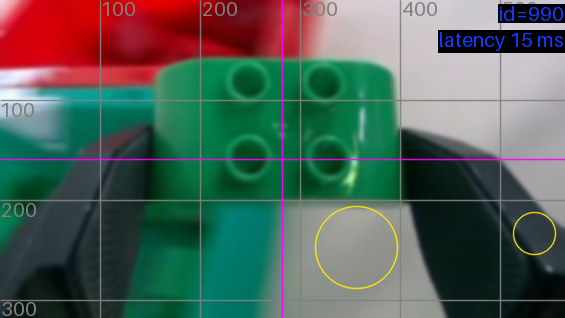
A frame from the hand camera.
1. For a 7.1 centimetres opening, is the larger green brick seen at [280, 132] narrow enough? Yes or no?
Yes.
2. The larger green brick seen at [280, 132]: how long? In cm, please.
5.6
